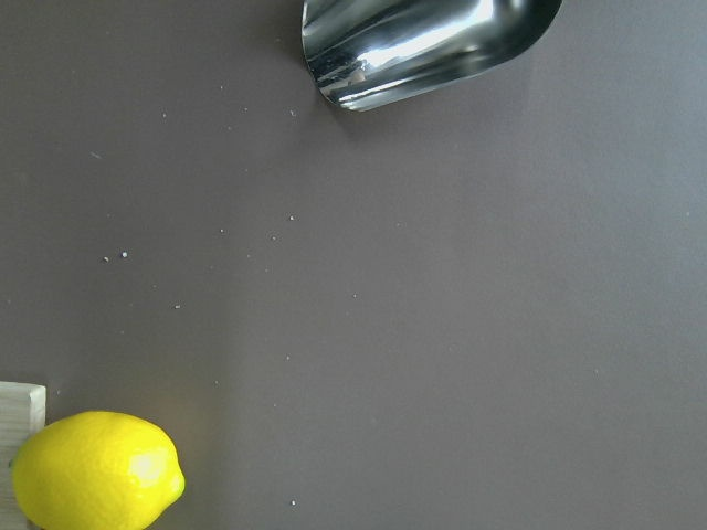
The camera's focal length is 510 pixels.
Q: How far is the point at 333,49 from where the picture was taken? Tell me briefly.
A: 0.294 meters, roughly.
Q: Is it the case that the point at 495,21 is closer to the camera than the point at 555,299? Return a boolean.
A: True
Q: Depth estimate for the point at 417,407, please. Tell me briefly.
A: Around 0.332 meters.
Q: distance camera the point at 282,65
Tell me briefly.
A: About 0.309 meters.
